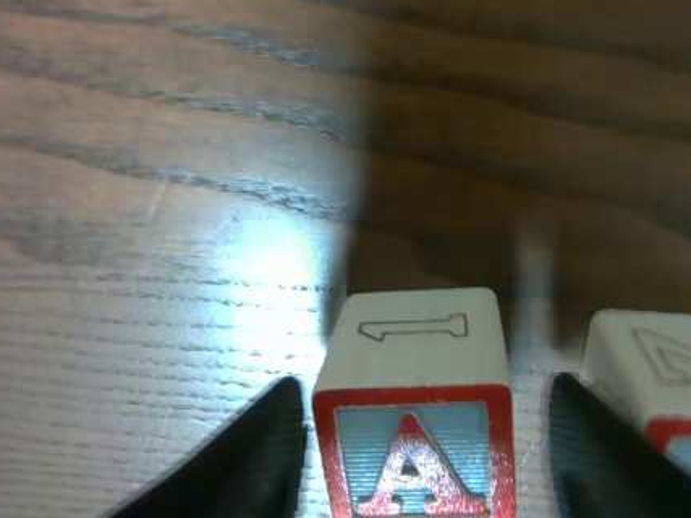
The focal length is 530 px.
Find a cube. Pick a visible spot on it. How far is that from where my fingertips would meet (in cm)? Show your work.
Where the fingertips would meet: at (418, 417), depth: about 9.5 cm
Cube: at (411, 395), depth: about 7.6 cm
Ahead = object depth - fingertip depth = 7.6 - 9.5 = -1.9 cm
Right of the fingertips: about -0.1 cm
Down from the fingertips: about -1.0 cm
Distance = sqrt(ahead^2 + right^2 + down^2) = sqrt((-1.9)^2 + (-0.1)^2 + (-1.0)^2) = 2.1 cm
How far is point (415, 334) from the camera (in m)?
0.089
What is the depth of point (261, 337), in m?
0.109
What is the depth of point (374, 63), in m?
0.090
